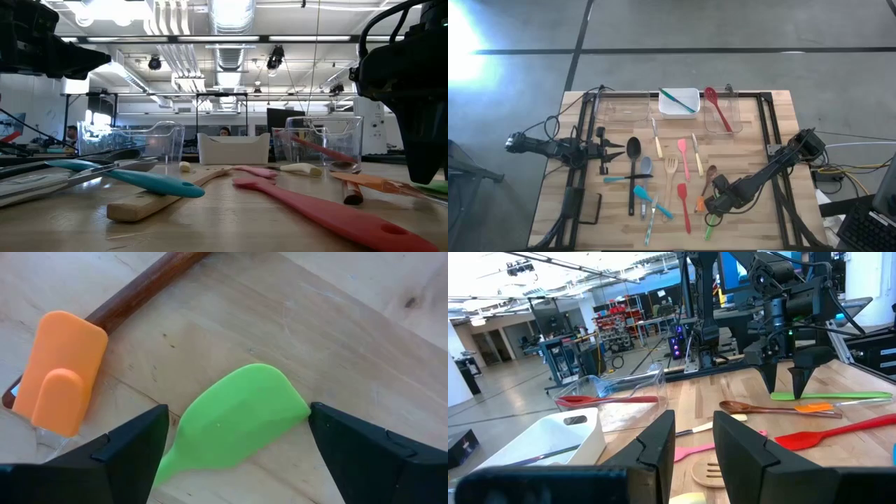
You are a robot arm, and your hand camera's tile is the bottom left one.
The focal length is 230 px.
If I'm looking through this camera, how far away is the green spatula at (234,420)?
Approximately 100 mm.
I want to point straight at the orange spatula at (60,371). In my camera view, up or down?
It has to go up to point at the orange spatula at (60,371).
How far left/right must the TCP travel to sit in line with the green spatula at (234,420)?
Close to 5 mm left.
